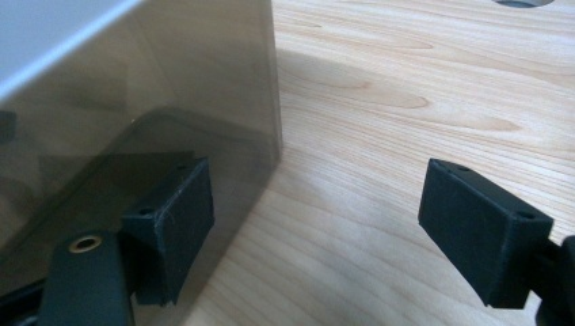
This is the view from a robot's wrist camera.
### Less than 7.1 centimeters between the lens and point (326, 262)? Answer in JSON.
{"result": false}

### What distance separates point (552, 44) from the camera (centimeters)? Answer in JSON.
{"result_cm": 21.0}

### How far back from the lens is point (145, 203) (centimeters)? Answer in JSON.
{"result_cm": 6.9}

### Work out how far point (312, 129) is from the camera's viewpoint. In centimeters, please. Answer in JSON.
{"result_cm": 19.2}

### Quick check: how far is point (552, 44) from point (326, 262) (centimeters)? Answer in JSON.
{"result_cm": 22.8}

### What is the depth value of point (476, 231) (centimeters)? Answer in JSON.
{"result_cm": 7.5}

